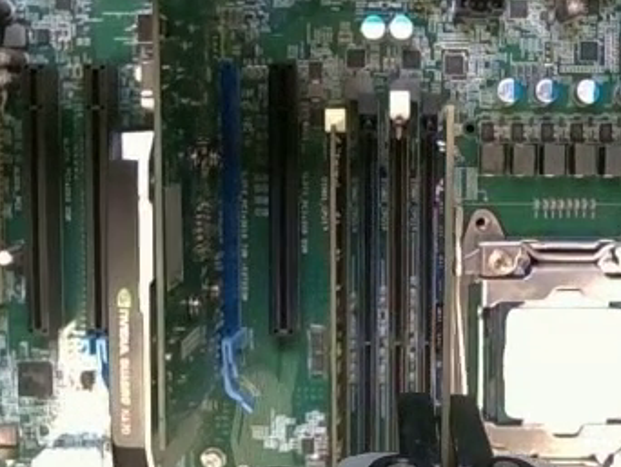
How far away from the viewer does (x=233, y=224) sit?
0.246 metres

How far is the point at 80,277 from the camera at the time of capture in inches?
9.99

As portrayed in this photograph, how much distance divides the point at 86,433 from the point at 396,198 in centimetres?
13.6

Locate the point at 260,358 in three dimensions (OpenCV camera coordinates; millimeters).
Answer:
(-17, 43, 253)

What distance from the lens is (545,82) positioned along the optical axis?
0.744 ft

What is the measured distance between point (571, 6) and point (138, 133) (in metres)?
0.141

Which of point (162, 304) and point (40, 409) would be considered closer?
point (162, 304)

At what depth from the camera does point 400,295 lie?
0.796ft

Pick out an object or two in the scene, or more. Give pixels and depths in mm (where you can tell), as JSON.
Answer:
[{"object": "ram", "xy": [449, 260]}, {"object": "shiny square socket", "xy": [563, 364], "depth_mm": 236}]

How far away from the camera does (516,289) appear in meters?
0.237

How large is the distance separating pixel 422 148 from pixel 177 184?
87mm

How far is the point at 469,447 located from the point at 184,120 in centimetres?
11.6

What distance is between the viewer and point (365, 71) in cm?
24.0

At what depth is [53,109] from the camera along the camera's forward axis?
247 mm

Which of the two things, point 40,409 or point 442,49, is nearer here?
point 442,49

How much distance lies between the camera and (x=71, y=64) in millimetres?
249

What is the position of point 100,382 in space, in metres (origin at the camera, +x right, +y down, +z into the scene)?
(-0.072, 0.051, 0.258)

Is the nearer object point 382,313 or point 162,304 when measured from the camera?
point 162,304
